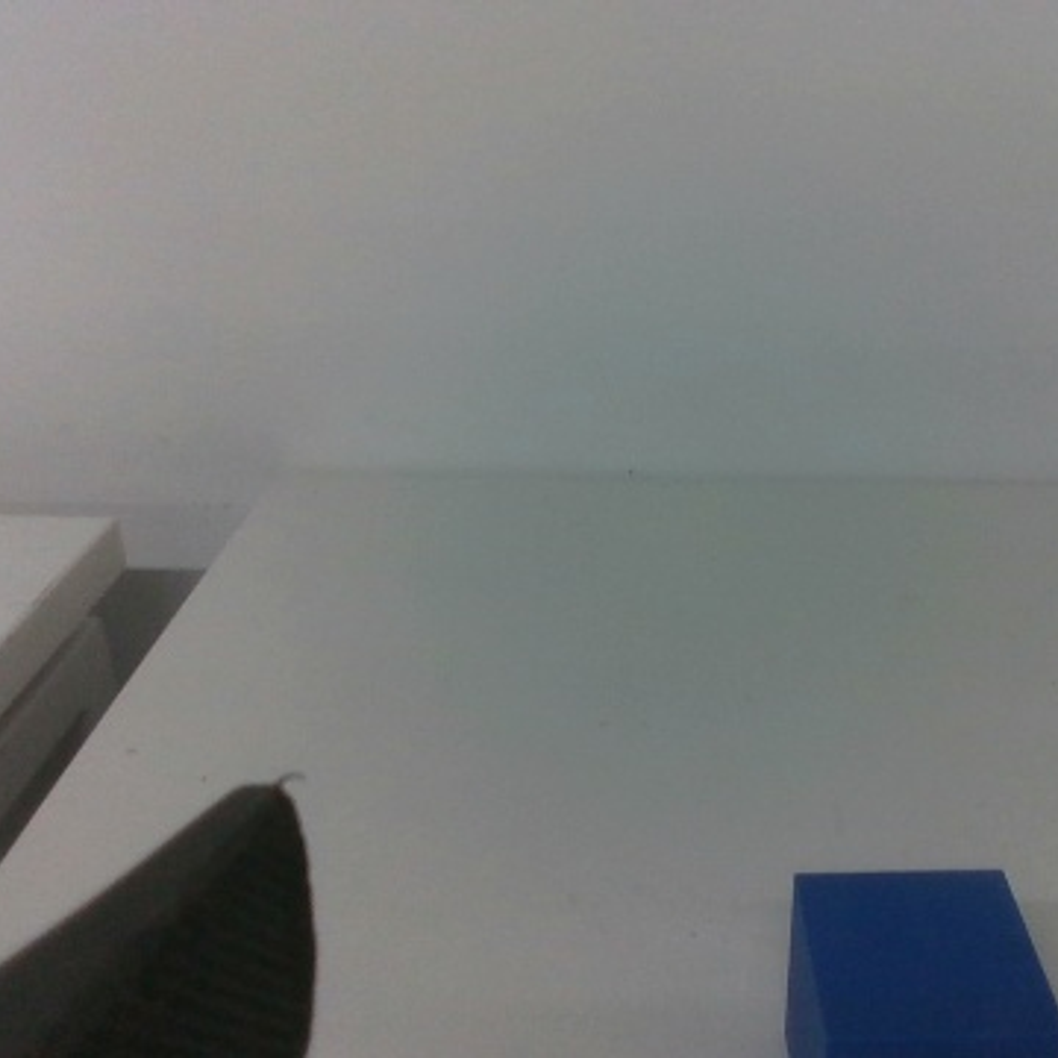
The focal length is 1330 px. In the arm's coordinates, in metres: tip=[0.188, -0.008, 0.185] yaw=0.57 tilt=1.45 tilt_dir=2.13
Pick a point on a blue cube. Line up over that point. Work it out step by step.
Blue cube: at (924, 965)
Going straight down, the gripper lands: below the image
Error right in the image ≈ 0.058 m
Error up in the image ≈ 0.122 m
Image right, in the arm's axes = (cos(yaw), sin(yaw)) = (cos(0.57), sin(0.57)) = (0.842, 0.540)
Image up, in the arm's axes = (-sin(yaw), cos(yaw)) = (-0.540, 0.842)
Move = error right × image right + error up × image up = 0.058 × (0.842, 0.540) + 0.122 × (-0.540, 0.842) = (-0.017, 0.134) m
Target = tip + move = (0.188, -0.008) + (-0.017, 0.134) = (0.171, 0.126) m
Distance to move = √((-0.017)² + 0.134²) = 0.135 m
Lined up before moving (within 0.02 m)? 0.135 ≥ 0.02, so no
